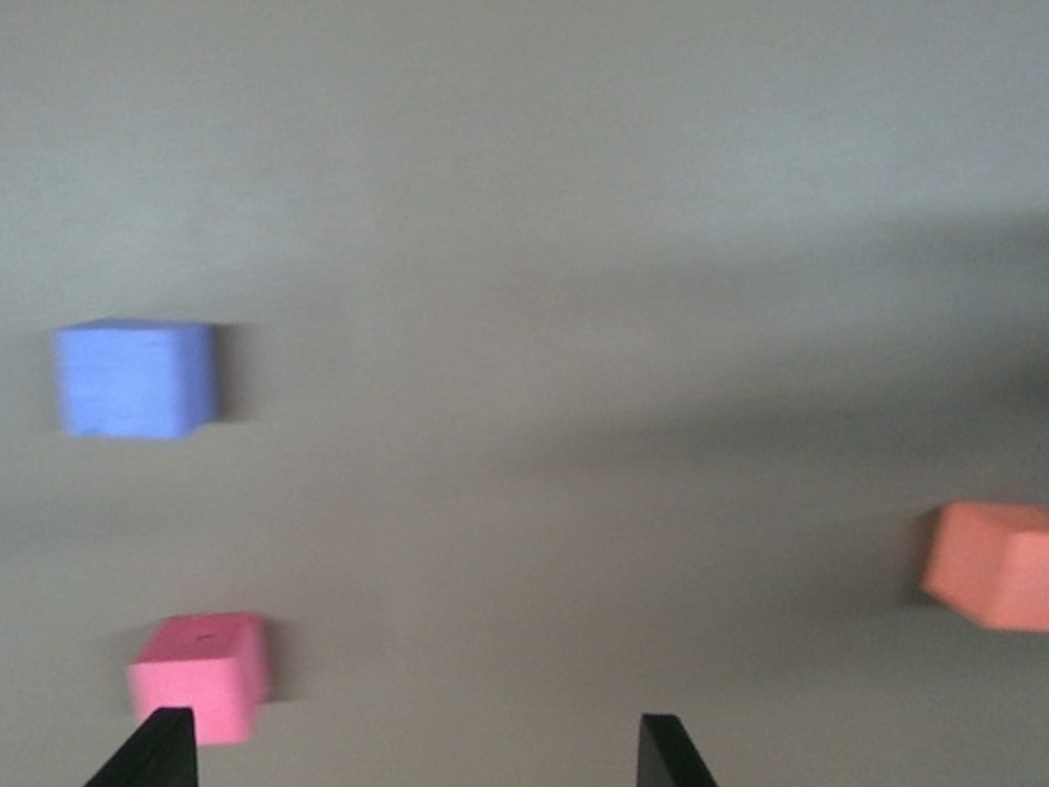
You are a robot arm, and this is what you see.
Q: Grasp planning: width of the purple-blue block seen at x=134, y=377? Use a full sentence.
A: A grasp on the purple-blue block seen at x=134, y=377 requires a jaw opening of about 8.5 centimetres.
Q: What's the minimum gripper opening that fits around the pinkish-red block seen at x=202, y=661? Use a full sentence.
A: Measured across, the pinkish-red block seen at x=202, y=661 comes to 9.1 centimetres.
